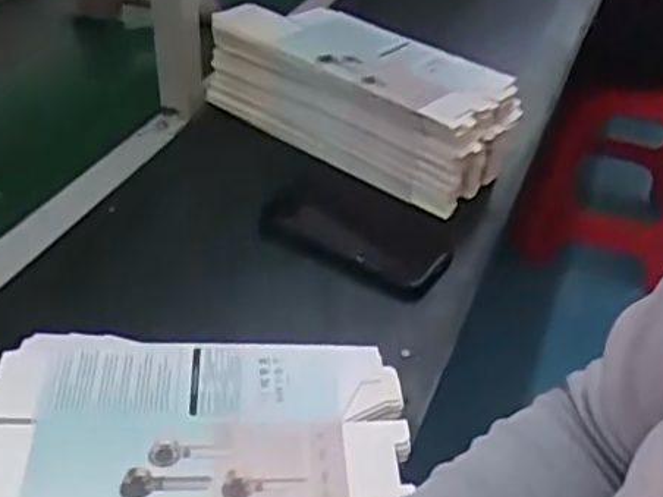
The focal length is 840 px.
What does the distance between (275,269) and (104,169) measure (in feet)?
0.564

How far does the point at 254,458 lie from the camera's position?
17.62 inches

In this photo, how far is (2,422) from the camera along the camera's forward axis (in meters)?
0.449

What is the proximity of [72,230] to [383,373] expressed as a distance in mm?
291

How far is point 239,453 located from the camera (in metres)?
0.448

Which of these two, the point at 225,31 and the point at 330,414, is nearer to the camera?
the point at 330,414

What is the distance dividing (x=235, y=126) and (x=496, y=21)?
47.9cm

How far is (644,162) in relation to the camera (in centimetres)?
202.1

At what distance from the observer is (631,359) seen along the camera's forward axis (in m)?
0.367

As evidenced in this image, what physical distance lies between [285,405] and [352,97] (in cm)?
35.3

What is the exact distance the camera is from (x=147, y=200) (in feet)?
2.268

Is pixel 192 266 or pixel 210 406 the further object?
pixel 192 266

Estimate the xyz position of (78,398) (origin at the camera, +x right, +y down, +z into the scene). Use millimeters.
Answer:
(-136, 80, 458)

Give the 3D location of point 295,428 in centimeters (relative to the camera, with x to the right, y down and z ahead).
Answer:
(-2.0, 9.9, 46.6)

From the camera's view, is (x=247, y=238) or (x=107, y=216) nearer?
(x=107, y=216)

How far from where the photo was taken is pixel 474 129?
669mm

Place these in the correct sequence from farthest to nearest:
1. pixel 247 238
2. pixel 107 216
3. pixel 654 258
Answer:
pixel 654 258 > pixel 247 238 > pixel 107 216

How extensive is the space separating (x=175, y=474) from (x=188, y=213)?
31.1 centimetres

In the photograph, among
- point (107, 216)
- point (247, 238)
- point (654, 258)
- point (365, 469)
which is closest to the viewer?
point (365, 469)

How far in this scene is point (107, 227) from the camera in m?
0.674

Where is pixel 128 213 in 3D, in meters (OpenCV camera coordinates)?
(-0.162, -0.028, 0.677)

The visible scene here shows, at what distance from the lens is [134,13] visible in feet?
3.073

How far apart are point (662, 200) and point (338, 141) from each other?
1483mm
